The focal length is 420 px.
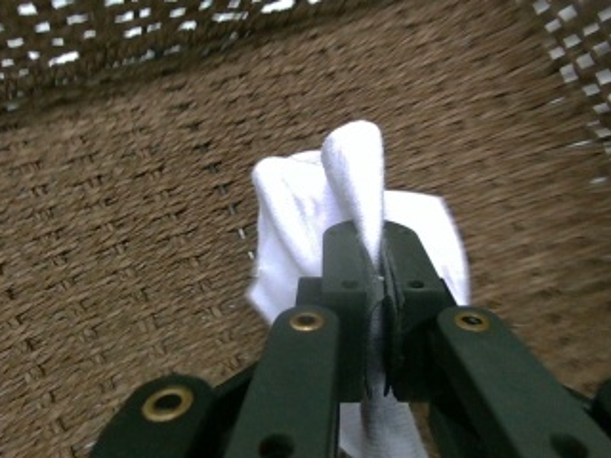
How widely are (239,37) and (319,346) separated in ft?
0.622

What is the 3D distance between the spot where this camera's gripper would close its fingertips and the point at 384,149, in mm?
106

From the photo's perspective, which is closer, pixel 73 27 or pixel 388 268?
pixel 388 268

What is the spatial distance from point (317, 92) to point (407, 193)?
0.068m

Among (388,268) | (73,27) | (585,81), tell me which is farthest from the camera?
(585,81)

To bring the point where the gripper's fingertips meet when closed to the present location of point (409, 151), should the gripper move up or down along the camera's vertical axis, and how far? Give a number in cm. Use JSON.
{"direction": "up", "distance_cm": 4.7}

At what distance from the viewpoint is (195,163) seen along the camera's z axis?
0.201m

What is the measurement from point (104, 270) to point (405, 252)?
0.487 ft

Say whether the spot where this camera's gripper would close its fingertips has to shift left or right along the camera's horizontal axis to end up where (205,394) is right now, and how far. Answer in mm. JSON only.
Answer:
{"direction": "left", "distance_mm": 30}

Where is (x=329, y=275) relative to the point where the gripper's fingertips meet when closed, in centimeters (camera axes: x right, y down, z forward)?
(-1.1, 0.2, -2.8)

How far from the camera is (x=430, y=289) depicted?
0.079 metres

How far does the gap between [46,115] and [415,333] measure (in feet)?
0.658

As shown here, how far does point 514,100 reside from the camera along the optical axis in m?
0.212

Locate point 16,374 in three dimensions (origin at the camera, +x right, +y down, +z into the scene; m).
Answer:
(-0.122, 0.062, 0.181)

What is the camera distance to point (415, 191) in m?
0.202

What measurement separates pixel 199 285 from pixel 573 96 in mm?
214

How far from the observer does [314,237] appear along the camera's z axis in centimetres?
14.1

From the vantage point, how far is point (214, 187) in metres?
0.200

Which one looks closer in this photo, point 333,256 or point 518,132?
point 333,256

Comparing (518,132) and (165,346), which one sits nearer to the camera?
(165,346)

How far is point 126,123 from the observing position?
0.202 metres

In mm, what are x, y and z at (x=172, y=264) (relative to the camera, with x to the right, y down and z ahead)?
(-60, 16, 193)

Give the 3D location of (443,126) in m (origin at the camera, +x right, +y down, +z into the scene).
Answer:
(0.071, -0.052, 0.208)

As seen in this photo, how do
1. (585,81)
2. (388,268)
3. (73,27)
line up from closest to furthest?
1. (388,268)
2. (73,27)
3. (585,81)

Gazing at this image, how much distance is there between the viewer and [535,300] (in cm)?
19.4

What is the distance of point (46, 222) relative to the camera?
192mm
